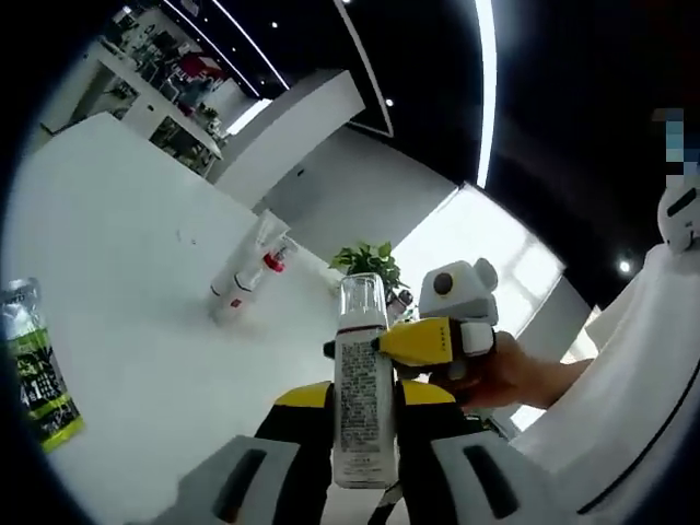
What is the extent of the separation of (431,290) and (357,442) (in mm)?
178

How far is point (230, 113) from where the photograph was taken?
3.864 metres

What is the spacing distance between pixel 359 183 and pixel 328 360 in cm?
289.0

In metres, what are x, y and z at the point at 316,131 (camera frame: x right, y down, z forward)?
(-0.539, -1.792, 2.402)

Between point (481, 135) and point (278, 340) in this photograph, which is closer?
point (278, 340)

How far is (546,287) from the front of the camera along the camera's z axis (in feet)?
6.642

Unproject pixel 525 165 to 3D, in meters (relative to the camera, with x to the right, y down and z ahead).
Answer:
(1.735, -1.177, 1.758)

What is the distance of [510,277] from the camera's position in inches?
86.60

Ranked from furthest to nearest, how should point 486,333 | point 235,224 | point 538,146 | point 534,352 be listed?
point 534,352 > point 538,146 > point 235,224 > point 486,333

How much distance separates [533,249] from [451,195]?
4.032ft

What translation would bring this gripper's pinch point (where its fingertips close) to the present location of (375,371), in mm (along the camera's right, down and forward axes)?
(10, -8, -24)

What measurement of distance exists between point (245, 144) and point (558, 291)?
12.901ft

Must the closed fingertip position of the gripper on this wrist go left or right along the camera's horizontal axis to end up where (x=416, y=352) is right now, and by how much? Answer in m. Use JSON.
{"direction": "right", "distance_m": 0.031}

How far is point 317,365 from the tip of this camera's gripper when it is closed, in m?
0.373

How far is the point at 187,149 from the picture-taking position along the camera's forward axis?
2044 mm

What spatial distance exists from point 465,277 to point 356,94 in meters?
3.099

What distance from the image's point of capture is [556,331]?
1.856m

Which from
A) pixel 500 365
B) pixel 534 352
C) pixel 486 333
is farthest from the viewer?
pixel 534 352

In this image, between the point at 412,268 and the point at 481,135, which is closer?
the point at 481,135

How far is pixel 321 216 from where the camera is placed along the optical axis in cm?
303.3

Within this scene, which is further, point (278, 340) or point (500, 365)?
point (278, 340)

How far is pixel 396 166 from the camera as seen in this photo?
114.52 inches

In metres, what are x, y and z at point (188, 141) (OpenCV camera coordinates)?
(-2.231, -1.767, 1.980)

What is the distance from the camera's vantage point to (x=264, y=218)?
30.3 centimetres

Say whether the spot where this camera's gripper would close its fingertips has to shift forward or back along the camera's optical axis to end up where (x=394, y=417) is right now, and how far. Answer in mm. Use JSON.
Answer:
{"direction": "back", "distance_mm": 38}

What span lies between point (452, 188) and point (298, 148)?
6.520 ft

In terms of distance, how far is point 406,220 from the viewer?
106.28 inches
